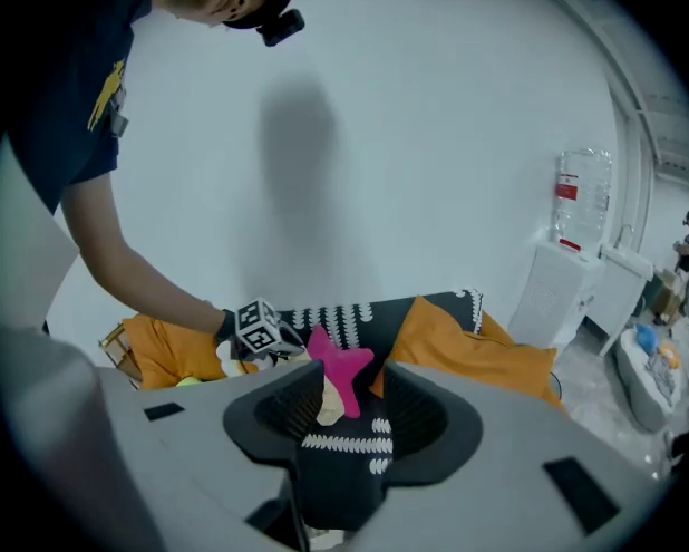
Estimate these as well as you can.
farther from lens, the spot at (x=279, y=294) or the spot at (x=336, y=233): The spot at (x=279, y=294).
camera depth of the spot at (x=259, y=277): 25.5 inches.
camera-to-spot at (x=281, y=193) distance: 20.0 inches.
direct distance the spot at (x=279, y=294)–the spot at (x=210, y=218): 16.4 inches.
depth reading for the spot at (x=483, y=192): 18.7 inches.
